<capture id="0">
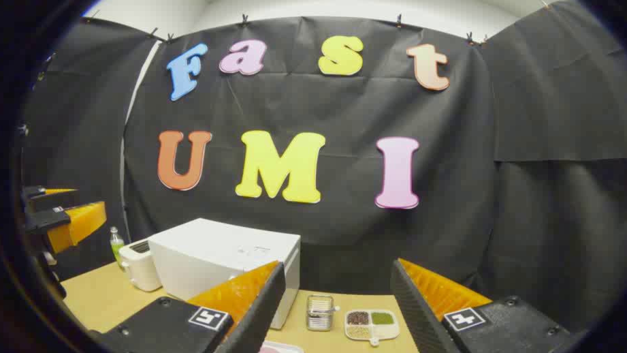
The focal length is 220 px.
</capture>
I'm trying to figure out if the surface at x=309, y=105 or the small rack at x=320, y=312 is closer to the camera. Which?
small rack at x=320, y=312
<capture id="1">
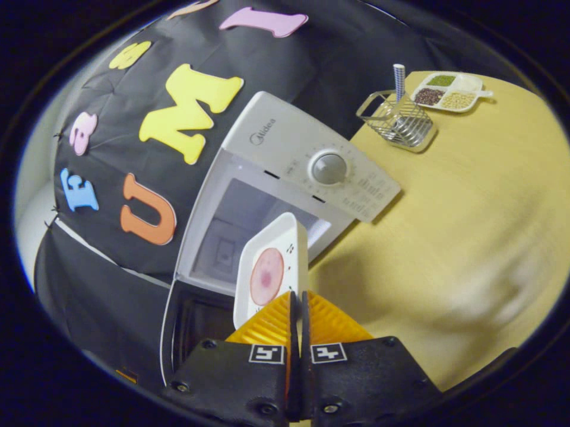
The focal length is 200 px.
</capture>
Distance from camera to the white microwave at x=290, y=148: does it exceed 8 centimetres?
yes
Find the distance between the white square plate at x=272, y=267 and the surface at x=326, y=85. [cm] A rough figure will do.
57
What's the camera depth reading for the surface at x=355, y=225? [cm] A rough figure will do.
31
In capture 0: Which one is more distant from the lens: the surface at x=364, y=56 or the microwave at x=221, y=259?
surface at x=364, y=56
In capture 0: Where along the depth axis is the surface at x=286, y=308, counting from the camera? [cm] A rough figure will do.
53
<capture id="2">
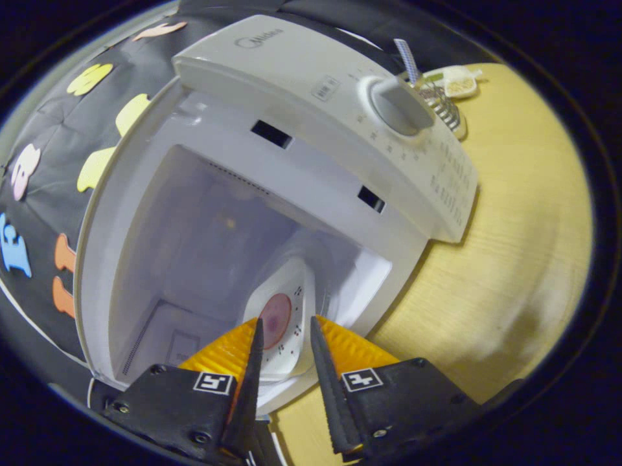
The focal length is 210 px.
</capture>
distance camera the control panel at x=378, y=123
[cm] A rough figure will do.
9
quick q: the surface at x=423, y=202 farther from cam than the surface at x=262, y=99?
yes
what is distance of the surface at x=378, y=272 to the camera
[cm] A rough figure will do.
16
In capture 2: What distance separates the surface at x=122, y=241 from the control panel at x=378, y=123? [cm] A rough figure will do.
16
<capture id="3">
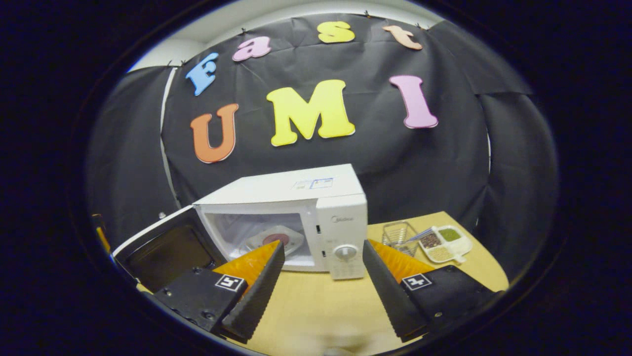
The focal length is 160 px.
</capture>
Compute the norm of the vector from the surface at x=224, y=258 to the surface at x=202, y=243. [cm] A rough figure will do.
10
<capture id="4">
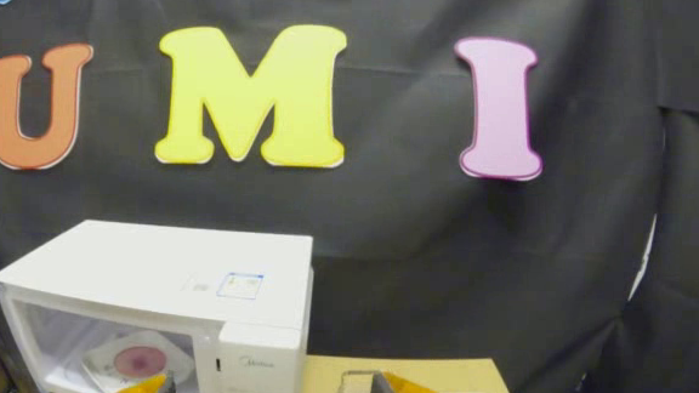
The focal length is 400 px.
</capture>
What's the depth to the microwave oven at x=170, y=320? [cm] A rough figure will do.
36
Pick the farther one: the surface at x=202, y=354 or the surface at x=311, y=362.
surface at x=311, y=362
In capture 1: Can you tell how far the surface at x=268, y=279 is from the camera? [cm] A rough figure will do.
22
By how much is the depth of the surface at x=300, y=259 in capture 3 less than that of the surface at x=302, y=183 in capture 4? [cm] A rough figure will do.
36
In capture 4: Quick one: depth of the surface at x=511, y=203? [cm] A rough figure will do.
73
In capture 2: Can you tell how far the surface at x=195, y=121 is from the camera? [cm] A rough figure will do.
8
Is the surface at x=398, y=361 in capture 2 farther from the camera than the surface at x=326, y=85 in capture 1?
no
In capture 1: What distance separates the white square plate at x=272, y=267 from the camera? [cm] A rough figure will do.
22
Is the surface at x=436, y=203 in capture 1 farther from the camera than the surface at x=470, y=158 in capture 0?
no
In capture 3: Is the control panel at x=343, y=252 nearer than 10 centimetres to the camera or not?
no
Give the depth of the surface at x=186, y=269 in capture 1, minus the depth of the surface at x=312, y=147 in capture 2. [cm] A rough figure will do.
24
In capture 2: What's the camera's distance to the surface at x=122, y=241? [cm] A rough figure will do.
8
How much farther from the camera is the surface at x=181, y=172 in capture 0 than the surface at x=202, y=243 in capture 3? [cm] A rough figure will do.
58
